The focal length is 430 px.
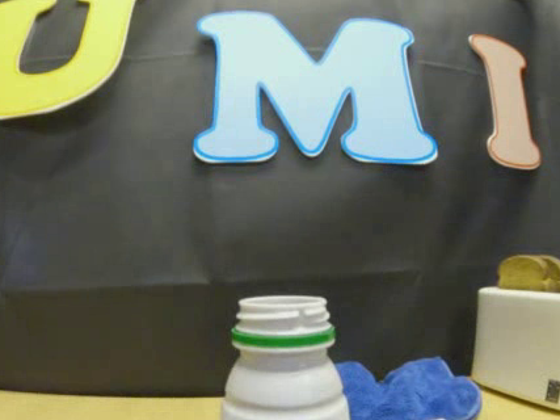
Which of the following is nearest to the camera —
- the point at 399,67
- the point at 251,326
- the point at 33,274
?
the point at 251,326

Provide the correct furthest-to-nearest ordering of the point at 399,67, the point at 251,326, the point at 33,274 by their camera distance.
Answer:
the point at 399,67
the point at 33,274
the point at 251,326

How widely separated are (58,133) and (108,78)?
12.7 cm

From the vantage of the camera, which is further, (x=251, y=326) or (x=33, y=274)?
(x=33, y=274)

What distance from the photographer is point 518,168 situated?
0.681m

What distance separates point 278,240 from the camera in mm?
599

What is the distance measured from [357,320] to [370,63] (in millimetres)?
476

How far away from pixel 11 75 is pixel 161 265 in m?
0.474

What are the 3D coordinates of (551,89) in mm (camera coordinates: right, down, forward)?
(574, -322, 732)

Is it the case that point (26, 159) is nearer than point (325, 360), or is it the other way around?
point (325, 360)

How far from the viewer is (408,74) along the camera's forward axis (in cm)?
67.3

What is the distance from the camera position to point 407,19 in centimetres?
70.2

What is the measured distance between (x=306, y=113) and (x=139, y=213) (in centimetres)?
30.2

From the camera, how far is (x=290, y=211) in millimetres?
607

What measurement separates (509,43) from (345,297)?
0.699 m

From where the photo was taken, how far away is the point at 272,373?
138 mm

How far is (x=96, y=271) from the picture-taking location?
0.560 m

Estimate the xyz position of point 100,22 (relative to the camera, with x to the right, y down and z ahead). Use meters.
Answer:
(-0.302, -0.391, 0.628)

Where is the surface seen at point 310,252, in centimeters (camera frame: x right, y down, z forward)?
(4.4, 6.9, 60.2)

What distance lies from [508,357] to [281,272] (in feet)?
1.196

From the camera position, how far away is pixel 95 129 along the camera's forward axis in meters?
0.597

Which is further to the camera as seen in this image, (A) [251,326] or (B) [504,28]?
(B) [504,28]

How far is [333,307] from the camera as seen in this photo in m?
0.595
